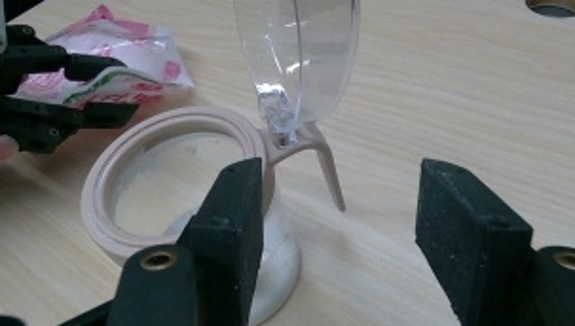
the point at x=456, y=251 camera distance: 8 centimetres
camera-to-point at x=76, y=266 distance: 26 centimetres
the point at x=333, y=181 camera range: 21 centimetres
farther one between the point at x=65, y=65 and the point at x=238, y=283: The point at x=65, y=65
which nearer the point at x=340, y=112 vs the point at x=369, y=237: The point at x=369, y=237
